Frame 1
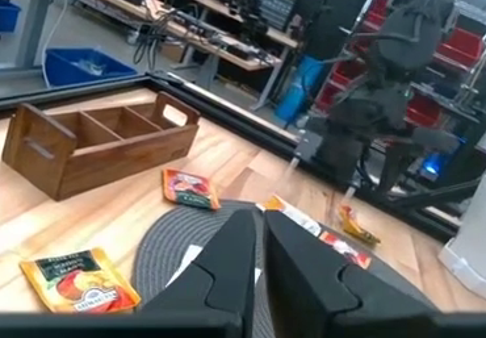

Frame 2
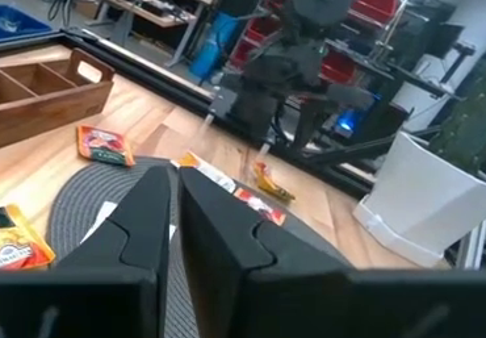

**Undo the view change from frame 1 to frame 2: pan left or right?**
left

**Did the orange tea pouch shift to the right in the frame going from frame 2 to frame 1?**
yes

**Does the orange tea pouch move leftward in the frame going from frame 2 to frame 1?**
no

